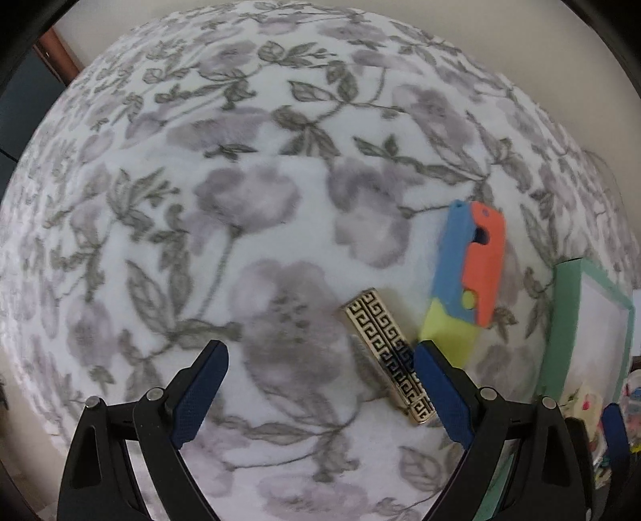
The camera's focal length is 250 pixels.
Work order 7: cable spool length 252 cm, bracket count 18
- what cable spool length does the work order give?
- The work order gives a cable spool length of 252 cm.
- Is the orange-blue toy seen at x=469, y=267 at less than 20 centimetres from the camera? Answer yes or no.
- yes
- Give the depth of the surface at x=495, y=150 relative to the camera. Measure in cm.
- approx. 14.6 centimetres
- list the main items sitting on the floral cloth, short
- Gold and black patterned bar, orange-blue-yellow piece, green-edged tray or box, some small items at the right edge
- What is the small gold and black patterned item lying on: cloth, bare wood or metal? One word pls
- Cloth
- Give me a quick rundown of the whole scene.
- A wide-angle view looks down on a surface covered with a pale cloth printed with grey-purple flowers and leaves. Several small items sit toward the right side, and a black two-fingered gripper with blue pads reaches in from the bottom. Part of a beige floor shows around the edges.
